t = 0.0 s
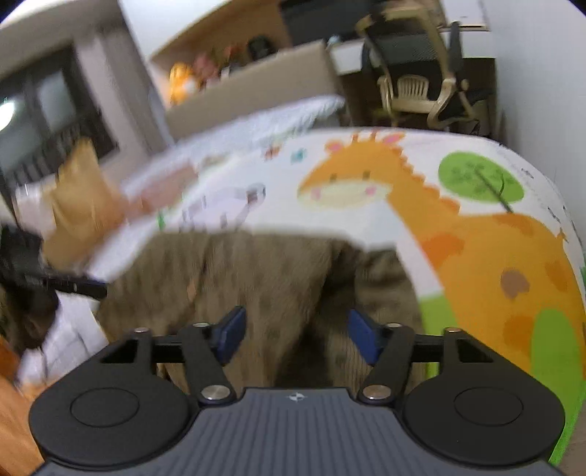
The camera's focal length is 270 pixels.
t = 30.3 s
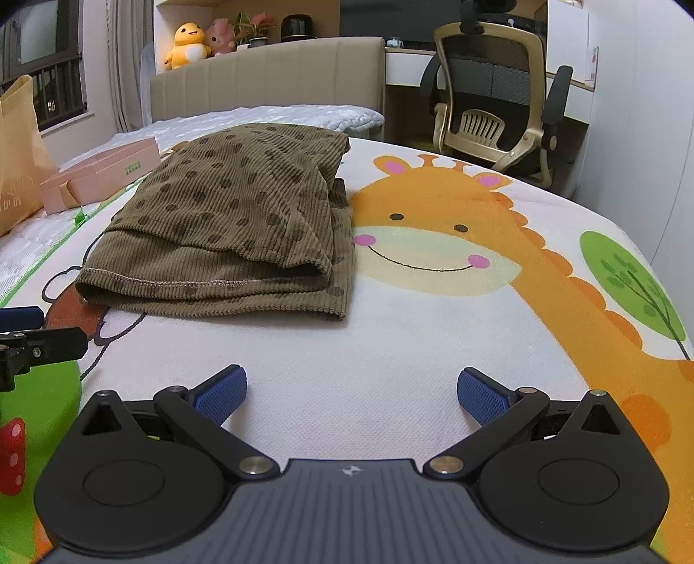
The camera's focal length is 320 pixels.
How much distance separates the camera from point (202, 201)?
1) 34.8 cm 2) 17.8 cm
2) 17.8 cm
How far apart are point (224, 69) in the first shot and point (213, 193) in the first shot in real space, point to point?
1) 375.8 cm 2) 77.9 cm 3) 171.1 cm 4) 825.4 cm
3) 171.1 cm
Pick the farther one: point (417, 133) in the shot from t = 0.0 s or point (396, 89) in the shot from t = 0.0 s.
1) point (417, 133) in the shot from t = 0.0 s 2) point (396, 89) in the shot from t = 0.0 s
2) point (396, 89) in the shot from t = 0.0 s
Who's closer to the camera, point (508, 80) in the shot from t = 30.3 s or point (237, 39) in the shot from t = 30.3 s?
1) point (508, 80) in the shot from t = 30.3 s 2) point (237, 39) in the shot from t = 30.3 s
1) point (508, 80) in the shot from t = 30.3 s
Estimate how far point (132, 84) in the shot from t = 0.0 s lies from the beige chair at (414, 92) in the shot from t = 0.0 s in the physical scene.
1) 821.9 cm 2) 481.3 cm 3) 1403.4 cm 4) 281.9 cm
4) 281.9 cm
